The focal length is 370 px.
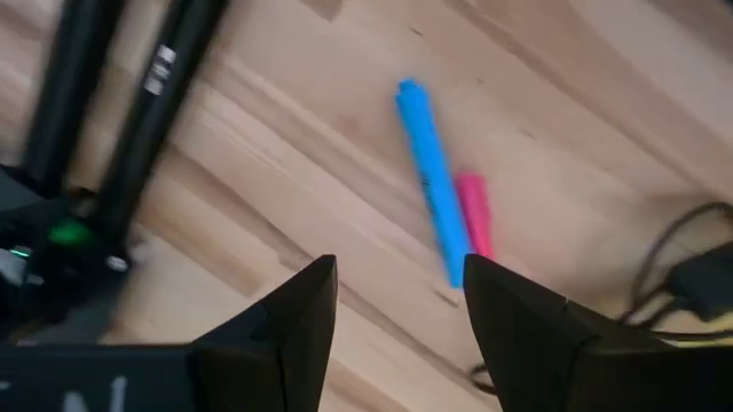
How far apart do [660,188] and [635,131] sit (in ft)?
0.115

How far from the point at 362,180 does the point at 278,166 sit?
0.052 m

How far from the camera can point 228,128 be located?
22.3cm

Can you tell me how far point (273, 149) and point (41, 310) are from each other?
18.7cm

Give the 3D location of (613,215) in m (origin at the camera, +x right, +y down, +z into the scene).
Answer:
(0.135, 0.003, 0.204)

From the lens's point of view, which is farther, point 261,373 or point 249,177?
point 249,177

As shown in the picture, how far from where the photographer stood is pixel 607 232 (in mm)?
207

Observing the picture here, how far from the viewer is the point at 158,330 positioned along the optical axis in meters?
0.287

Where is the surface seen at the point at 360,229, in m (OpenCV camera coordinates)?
(-0.006, 0.012, 0.230)

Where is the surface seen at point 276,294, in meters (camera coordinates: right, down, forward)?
(-0.019, 0.018, 0.078)

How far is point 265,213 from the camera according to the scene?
0.238 meters

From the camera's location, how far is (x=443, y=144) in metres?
0.206

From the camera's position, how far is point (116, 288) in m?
0.252

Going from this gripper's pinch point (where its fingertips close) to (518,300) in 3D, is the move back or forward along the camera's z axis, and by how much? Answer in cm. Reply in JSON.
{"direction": "back", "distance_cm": 3.4}

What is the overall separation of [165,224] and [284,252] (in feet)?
0.285

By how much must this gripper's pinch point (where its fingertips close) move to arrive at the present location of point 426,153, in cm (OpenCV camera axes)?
(2.0, -4.8, 8.7)

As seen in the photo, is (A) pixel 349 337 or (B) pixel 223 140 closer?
(B) pixel 223 140

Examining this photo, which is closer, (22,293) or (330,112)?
(330,112)

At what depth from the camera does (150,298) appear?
0.912 ft

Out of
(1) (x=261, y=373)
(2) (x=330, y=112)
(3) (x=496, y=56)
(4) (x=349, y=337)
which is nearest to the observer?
(1) (x=261, y=373)

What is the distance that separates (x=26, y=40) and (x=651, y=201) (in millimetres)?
375

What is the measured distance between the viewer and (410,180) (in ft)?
0.708

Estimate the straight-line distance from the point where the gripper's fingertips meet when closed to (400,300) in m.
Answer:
0.138

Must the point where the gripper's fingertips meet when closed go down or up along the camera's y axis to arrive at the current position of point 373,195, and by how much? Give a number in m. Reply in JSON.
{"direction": "up", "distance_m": 0.028}

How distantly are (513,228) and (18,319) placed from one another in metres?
0.306

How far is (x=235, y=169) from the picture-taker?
0.231 meters

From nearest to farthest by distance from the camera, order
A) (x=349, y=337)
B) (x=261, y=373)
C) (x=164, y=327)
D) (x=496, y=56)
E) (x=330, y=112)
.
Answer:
(x=261, y=373)
(x=496, y=56)
(x=330, y=112)
(x=349, y=337)
(x=164, y=327)
